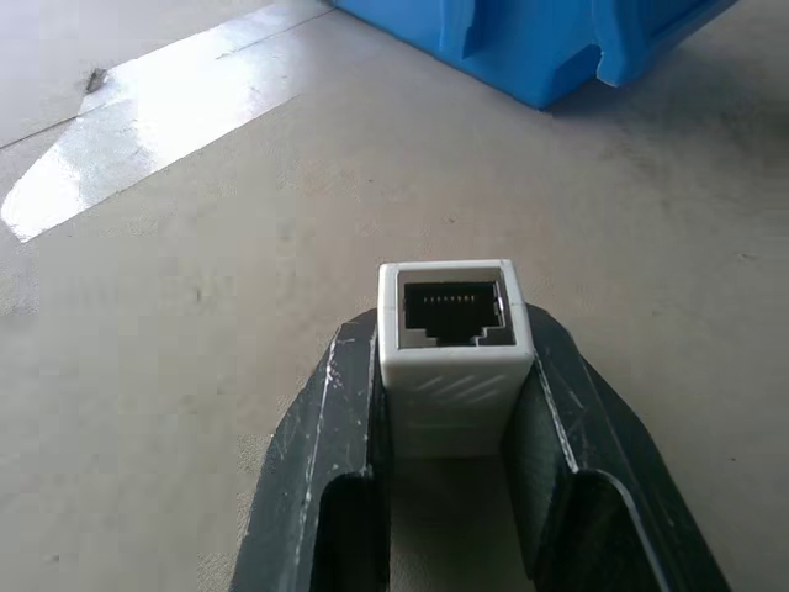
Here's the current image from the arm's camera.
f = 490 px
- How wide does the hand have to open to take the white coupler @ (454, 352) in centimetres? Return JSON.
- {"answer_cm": 2.1}
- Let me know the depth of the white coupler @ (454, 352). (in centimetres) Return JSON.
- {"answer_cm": 6.7}
